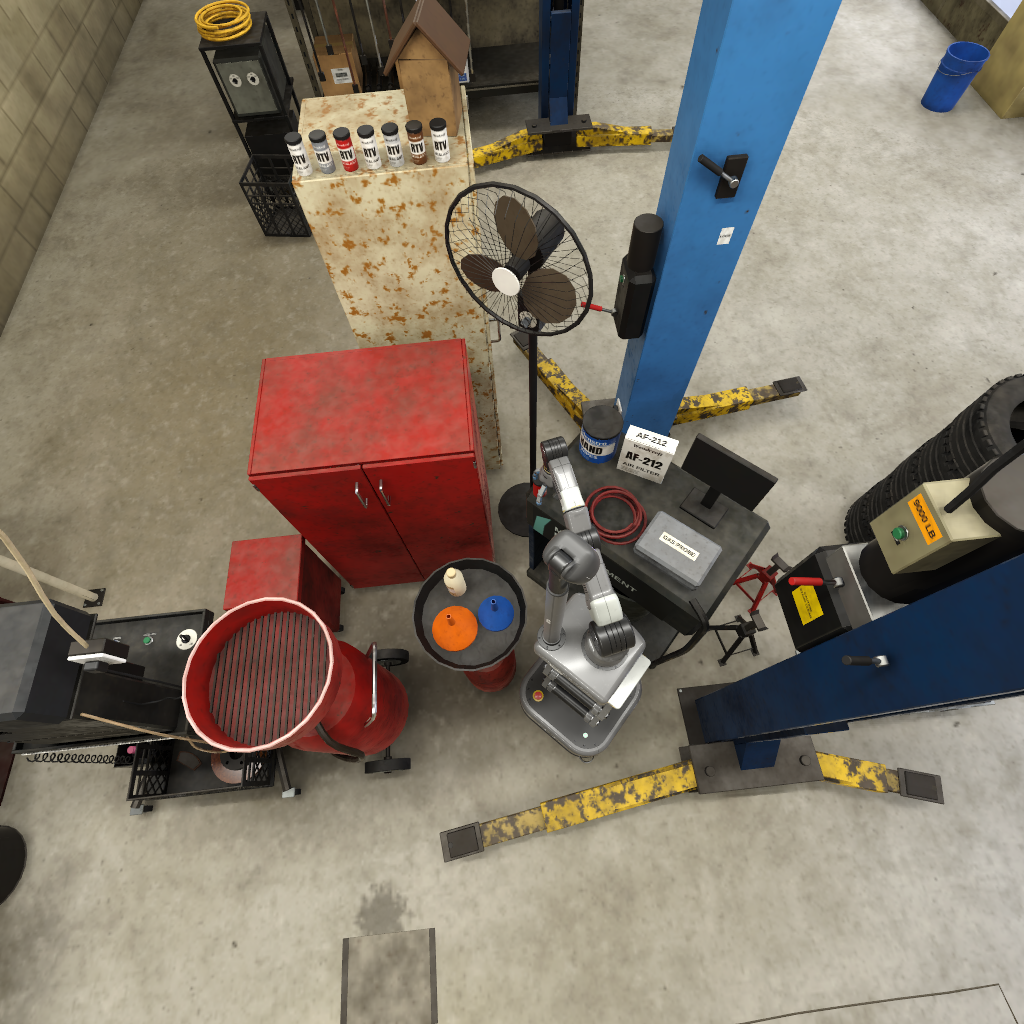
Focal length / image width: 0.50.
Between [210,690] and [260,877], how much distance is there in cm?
130.7

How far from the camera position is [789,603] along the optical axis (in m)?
1.61

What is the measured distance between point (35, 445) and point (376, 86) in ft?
12.24

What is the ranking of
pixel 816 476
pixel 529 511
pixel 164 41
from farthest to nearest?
pixel 164 41
pixel 816 476
pixel 529 511

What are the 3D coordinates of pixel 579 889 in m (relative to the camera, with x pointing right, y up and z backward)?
(0.283, -1.583, -2.244)

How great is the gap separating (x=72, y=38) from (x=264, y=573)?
5947 mm

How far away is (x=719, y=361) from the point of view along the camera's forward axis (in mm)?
3444

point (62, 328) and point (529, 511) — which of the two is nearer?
point (529, 511)

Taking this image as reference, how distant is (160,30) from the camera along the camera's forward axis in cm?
564.1

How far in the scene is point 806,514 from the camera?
2.96 meters

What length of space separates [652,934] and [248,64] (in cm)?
542.2

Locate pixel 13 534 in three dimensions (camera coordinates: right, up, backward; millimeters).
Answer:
(-2865, -129, -3076)

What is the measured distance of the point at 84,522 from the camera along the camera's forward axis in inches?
121.79

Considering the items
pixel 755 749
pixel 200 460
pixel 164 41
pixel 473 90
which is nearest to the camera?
pixel 755 749

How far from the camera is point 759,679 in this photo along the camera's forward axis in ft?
5.98

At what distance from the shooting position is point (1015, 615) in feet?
2.83

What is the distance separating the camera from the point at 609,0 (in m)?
5.58

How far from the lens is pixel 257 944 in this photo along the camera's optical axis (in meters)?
2.20

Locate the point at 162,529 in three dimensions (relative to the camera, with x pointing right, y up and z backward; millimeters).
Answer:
(-1996, -100, -3056)

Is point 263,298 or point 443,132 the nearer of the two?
point 443,132

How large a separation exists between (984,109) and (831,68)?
130.6 centimetres

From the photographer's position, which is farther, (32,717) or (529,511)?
(529,511)

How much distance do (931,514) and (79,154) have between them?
6.68 m
